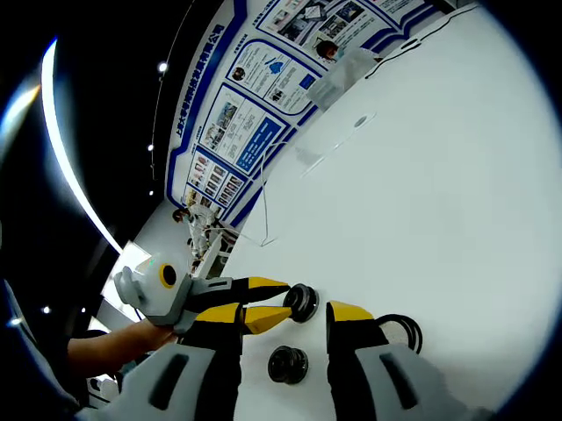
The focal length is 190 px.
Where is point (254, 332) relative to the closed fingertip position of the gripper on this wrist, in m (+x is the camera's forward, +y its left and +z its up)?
(0.037, 0.035, -0.057)

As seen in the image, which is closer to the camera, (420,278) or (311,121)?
(420,278)

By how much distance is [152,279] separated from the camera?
151mm

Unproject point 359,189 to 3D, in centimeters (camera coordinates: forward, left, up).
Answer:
(23.9, -10.3, 3.8)

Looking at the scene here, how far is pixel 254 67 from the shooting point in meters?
1.594

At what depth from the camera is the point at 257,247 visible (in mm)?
491

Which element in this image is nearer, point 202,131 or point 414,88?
point 414,88

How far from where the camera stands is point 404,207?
6.01 inches

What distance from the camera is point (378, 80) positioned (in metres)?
0.427

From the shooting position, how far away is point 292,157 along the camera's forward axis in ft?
2.804

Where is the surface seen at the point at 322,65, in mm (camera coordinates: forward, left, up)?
(1438, -402, 1604)

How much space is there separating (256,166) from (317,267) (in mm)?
2714

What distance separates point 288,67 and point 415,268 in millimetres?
2198

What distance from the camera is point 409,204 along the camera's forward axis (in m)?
0.148

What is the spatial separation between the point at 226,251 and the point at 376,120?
2147 millimetres

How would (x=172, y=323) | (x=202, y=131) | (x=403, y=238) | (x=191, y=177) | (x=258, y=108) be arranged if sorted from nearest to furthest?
(x=403, y=238) → (x=172, y=323) → (x=258, y=108) → (x=202, y=131) → (x=191, y=177)

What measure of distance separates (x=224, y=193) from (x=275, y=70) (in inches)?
94.72

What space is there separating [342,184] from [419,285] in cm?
21.8

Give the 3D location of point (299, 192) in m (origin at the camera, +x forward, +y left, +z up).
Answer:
(0.461, -0.036, 0.062)

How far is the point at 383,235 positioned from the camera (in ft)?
0.526

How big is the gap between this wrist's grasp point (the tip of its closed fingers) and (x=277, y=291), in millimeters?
82

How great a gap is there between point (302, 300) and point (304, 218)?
186 millimetres

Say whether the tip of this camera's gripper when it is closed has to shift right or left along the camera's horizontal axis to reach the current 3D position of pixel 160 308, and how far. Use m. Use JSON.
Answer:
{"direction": "left", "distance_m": 0.135}

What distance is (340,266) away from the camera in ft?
0.623

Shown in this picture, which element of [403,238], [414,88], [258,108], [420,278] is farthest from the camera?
[258,108]

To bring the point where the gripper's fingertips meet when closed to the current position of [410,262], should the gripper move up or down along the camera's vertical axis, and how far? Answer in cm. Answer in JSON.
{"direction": "up", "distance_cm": 2.6}

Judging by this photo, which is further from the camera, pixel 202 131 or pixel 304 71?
pixel 202 131
